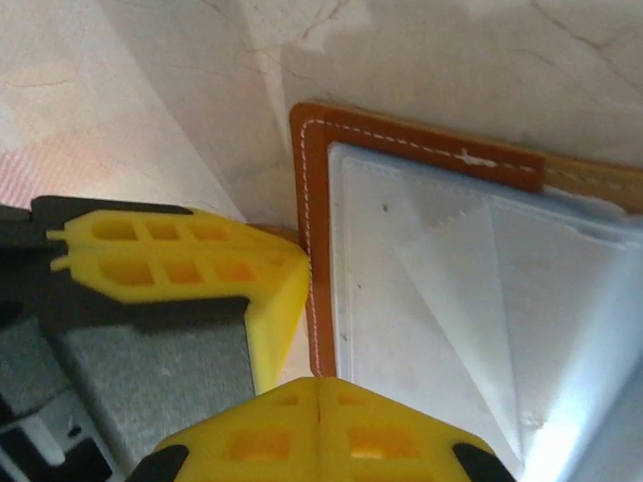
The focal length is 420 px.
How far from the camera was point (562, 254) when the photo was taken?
0.069m

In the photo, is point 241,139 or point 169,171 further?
point 169,171

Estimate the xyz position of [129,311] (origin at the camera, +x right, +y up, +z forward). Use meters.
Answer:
(-0.035, -0.013, 0.076)

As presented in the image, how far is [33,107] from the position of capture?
0.724 ft

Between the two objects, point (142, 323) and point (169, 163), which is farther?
point (169, 163)

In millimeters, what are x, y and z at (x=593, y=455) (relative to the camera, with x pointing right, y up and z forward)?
(55, -44, 85)

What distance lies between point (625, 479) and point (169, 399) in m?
0.091

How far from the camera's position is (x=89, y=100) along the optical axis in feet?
0.570

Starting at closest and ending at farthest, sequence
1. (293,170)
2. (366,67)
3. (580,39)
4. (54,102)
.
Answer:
(580,39)
(366,67)
(293,170)
(54,102)

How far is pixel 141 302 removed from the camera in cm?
7.9

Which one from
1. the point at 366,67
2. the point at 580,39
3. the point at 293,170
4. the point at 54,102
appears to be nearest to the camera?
the point at 580,39

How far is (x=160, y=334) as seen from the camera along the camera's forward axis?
7.8 cm

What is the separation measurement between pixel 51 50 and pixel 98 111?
1.27 inches

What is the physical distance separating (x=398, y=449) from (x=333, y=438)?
0.013 metres

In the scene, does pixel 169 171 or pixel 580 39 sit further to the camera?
pixel 169 171

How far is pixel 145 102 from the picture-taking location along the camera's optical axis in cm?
14.7

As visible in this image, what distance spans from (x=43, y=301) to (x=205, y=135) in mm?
76

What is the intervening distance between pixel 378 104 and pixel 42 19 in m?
0.158

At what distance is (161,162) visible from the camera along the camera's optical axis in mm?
161

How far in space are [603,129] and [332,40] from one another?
0.053m

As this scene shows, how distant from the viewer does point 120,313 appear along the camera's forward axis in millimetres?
75

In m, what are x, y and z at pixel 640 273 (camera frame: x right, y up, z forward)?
(0.048, -0.005, 0.063)

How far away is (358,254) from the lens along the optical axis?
0.340 ft
